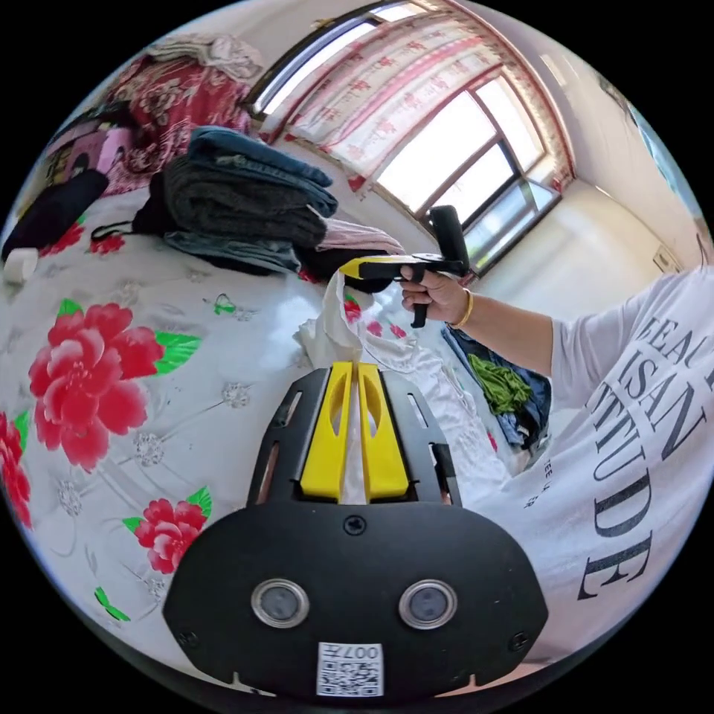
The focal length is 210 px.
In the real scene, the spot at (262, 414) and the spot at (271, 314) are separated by 19.5 centimeters, point to point.
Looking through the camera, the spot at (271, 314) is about 35.4 centimeters away.
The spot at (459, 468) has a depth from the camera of 39.9 centimeters.
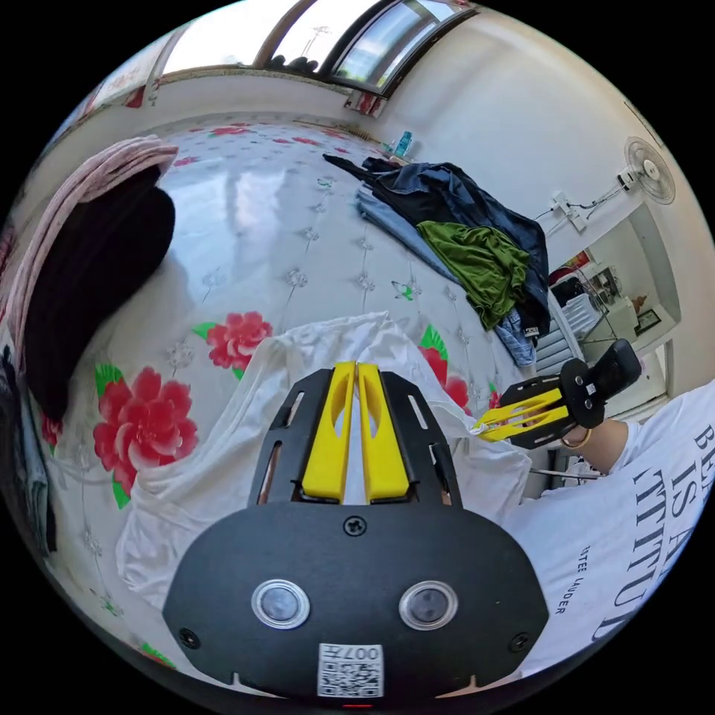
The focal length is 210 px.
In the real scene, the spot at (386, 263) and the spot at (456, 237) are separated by 32.7 centimeters, point to point.
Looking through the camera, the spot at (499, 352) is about 48.1 centimeters away.
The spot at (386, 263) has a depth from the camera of 41.2 centimeters.
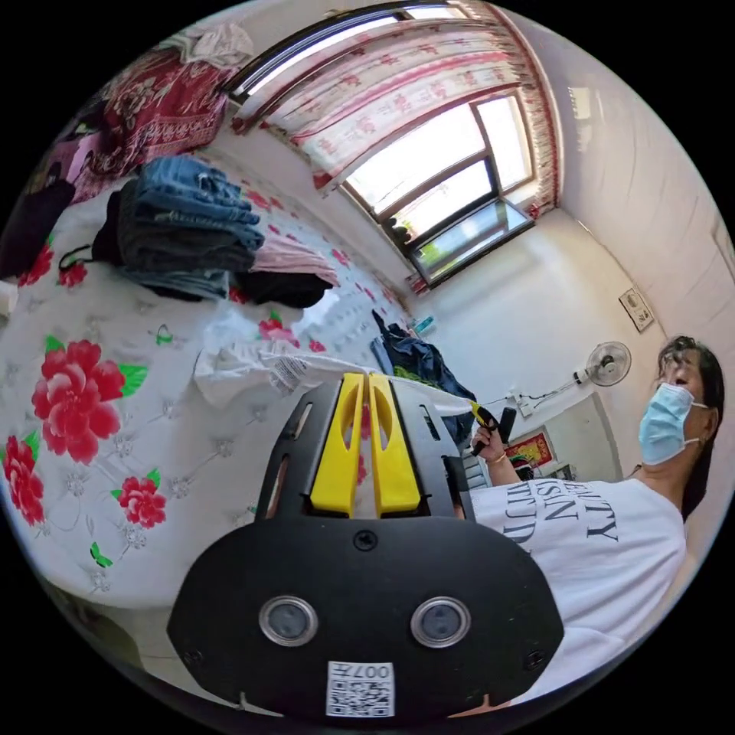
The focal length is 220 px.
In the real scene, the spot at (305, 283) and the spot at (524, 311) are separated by 234.7 centimeters, point to point.
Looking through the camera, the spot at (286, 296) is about 71.3 centimeters away.
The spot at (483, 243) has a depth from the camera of 215.7 centimeters.
